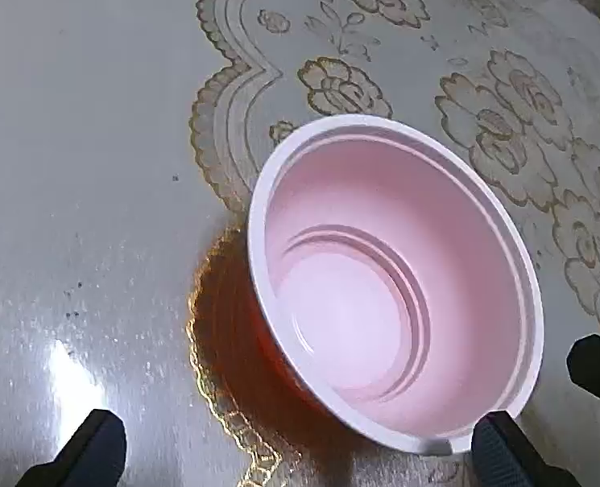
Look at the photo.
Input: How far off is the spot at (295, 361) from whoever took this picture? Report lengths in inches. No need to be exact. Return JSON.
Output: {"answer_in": 5}
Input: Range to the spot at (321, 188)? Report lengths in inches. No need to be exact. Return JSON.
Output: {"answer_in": 7}
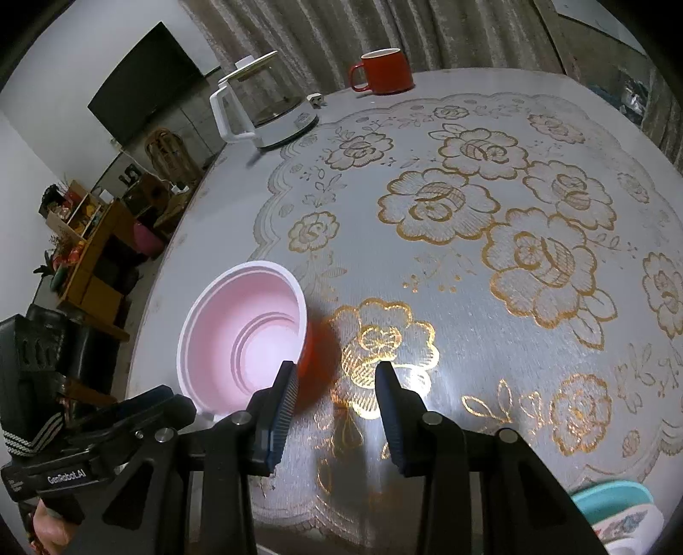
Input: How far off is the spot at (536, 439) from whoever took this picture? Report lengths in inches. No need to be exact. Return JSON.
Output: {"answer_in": 4}
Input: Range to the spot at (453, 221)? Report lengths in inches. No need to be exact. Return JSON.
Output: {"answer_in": 8}
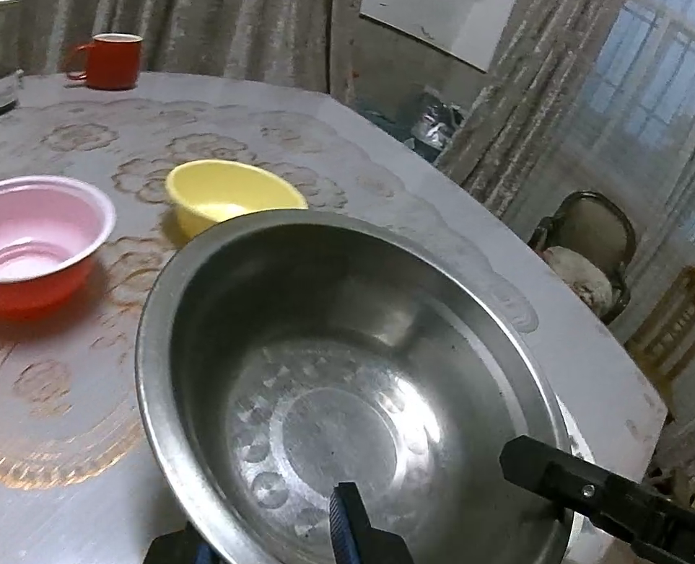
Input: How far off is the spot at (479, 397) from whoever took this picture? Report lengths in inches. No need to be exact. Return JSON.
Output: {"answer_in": 8}
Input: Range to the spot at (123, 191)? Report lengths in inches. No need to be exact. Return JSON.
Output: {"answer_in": 14}
